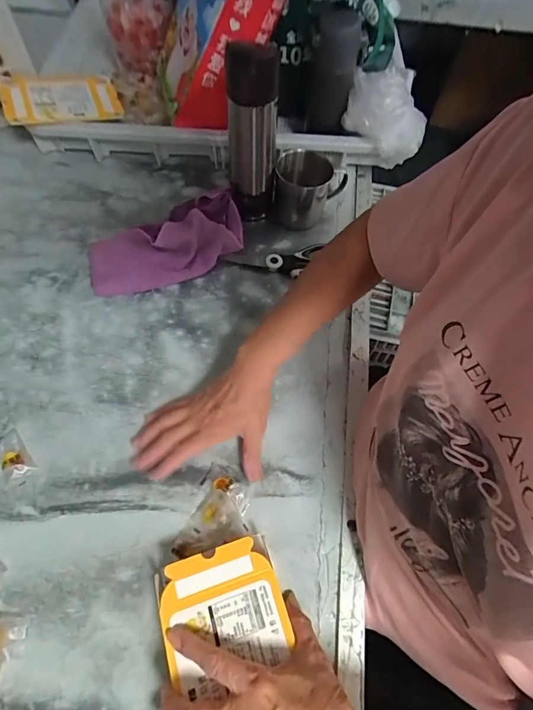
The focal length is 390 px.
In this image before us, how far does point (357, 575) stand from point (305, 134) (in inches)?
23.81

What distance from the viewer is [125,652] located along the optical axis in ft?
1.18

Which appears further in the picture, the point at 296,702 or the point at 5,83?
the point at 5,83

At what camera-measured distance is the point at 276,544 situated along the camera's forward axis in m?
0.41

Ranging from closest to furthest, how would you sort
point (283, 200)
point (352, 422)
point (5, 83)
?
point (352, 422)
point (283, 200)
point (5, 83)

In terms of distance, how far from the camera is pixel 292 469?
44.1 centimetres

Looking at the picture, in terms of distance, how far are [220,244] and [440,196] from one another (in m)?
0.34

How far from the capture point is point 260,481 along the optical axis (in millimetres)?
429

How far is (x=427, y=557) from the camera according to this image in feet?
1.02

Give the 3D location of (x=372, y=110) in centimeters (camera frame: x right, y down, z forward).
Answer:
(14.9, -34.2, 55.1)

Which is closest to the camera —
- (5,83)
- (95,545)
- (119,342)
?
(95,545)

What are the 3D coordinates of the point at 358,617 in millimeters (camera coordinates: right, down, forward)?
(88, 251, 376)

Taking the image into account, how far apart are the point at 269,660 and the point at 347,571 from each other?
4.30 inches

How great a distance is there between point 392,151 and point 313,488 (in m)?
0.50

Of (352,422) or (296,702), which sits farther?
(352,422)

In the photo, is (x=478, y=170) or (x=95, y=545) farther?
(x=95, y=545)

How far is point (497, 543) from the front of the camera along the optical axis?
237mm

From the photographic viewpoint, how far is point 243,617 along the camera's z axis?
0.35 m

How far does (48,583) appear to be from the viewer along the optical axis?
1.259 ft

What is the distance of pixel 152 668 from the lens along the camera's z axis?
35.5 centimetres

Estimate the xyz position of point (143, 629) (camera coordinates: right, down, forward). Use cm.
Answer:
(-11.6, 25.8, 36.9)

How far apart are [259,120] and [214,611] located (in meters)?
0.52

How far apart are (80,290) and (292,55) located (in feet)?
1.48
